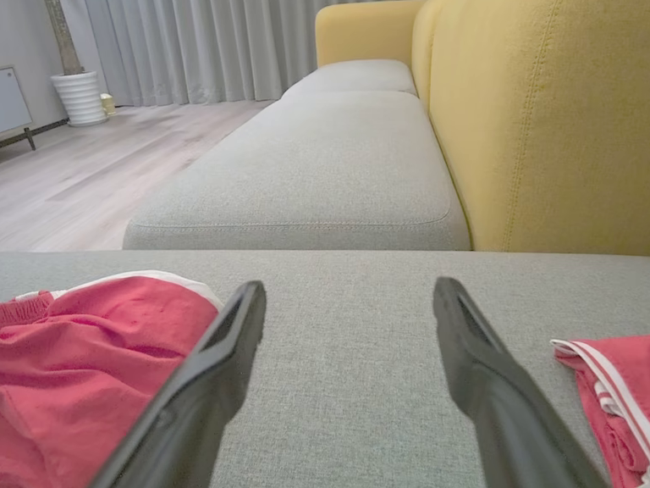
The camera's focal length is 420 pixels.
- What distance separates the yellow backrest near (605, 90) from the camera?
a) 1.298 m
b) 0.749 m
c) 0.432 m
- c)
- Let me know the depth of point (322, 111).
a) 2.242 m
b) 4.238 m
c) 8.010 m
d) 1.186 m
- d)
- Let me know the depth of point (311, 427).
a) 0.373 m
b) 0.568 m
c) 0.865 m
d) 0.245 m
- d)
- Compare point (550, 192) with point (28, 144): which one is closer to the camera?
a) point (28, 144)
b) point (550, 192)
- b)
